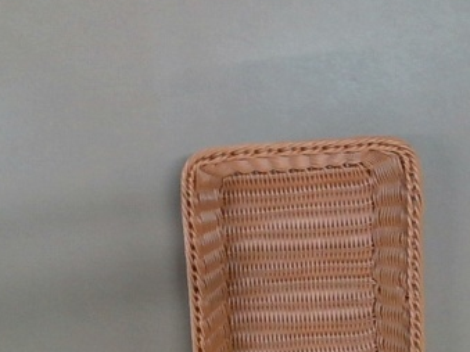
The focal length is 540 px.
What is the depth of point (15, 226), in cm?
64.0
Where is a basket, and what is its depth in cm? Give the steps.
Position in the image: (302, 230)
Edge pixels: (191, 305), (421, 290)
Apparent span = √((421 - 191)² + (305 - 290)²) = 230 px
Actual span ≈ 24.3 cm
Depth = focal length × actual span / apparent span = 540 × 24.3 / 230 = 57.1 cm
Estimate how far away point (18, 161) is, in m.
0.631
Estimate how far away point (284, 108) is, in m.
0.603
